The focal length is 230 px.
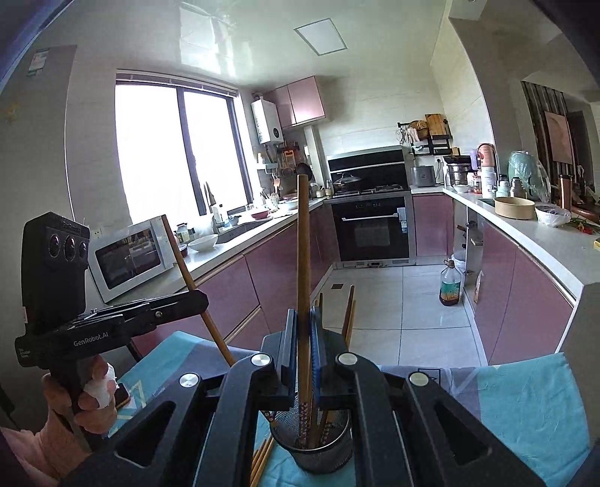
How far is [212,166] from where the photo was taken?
1.92 metres

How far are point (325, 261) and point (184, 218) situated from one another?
4.860ft

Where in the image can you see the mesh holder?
(318, 450)

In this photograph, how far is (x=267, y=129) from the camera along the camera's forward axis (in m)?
2.25

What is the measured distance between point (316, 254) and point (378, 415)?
219.7cm

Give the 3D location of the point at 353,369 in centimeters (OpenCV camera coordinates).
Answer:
(1.8, 3.8, 7.2)

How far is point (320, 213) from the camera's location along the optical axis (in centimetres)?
238.9

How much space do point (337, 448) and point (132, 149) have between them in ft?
5.98

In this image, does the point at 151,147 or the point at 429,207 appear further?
the point at 429,207

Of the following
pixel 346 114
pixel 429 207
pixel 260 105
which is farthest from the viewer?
pixel 346 114

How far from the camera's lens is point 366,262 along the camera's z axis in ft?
8.06

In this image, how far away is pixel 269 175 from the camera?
96.39 inches

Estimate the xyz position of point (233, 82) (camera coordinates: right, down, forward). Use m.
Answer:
(-0.738, -1.895, 1.856)

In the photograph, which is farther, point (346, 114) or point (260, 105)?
point (346, 114)

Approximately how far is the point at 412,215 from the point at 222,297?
1886 millimetres

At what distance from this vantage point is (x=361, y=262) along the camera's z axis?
2.48m

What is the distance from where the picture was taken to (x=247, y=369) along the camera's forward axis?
7.1cm

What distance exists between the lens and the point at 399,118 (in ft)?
7.13
